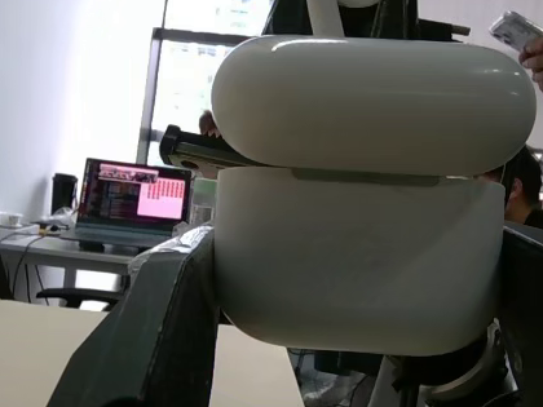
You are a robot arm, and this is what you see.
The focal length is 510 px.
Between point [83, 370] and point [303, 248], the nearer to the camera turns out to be point [83, 370].
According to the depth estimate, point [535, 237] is 8.5 centimeters from the camera.
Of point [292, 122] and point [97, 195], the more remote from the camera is point [97, 195].
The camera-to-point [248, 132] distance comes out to 8.1 centimeters.
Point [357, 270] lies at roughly 8.7 centimeters from the camera.
